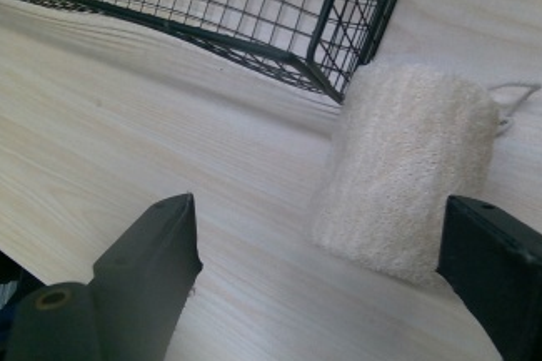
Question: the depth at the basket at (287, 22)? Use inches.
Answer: 8.2 in

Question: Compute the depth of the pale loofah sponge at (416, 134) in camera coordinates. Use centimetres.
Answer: 12.7 cm

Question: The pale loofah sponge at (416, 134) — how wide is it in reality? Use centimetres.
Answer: 5.8 cm

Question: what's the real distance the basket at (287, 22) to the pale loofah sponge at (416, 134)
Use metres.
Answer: 0.121 m

